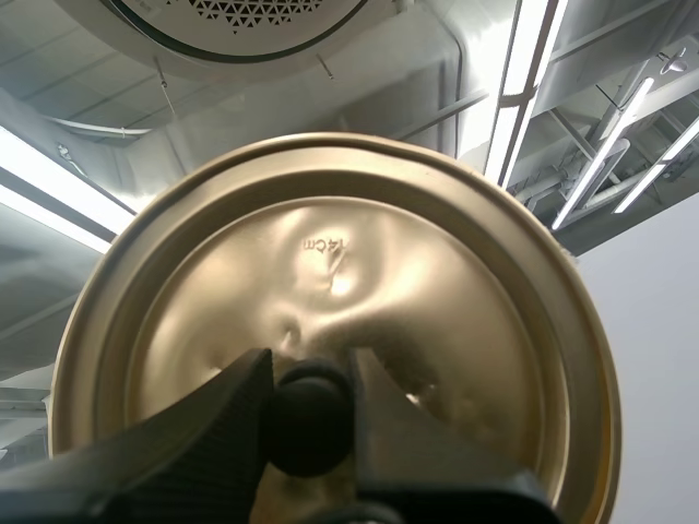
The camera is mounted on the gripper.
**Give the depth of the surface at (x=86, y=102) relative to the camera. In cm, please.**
149.9 cm.

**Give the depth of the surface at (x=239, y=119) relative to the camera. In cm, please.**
178.6 cm.

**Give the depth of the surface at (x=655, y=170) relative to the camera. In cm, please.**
349.4 cm.

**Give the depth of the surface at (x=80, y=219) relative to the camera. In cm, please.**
99.5 cm.

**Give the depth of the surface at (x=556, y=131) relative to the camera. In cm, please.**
314.3 cm.

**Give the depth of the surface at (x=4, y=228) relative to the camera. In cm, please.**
166.0 cm.

